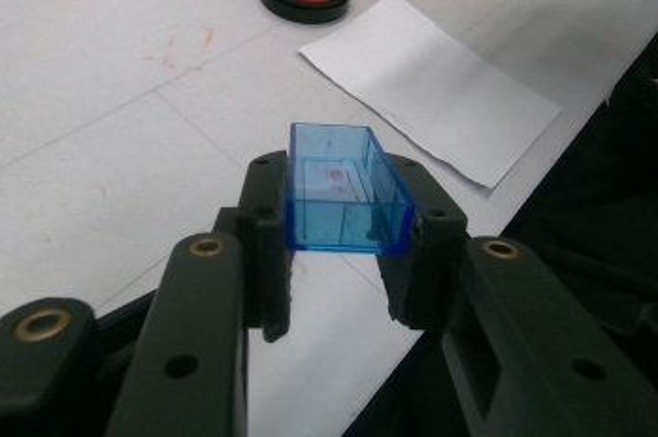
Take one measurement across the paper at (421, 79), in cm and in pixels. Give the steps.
Real size ≈ 14.7 cm
Endpoints: (344, 26), (522, 149)
Size in pixels = sqrt((522 - 344)^2 + (149 - 26)^2) = 216 px
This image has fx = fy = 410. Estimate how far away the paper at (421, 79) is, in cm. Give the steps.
Depth = focal length * real size / size in pixels = 410 * 14.7 / 216 = 27.9 cm
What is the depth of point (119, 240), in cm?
18.6
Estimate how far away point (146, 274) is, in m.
0.180
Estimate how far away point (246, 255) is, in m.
0.086
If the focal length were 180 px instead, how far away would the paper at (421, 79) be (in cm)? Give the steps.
Depth = focal length * real size / size in pixels = 180 * 14.7 / 216 = 12.2 cm
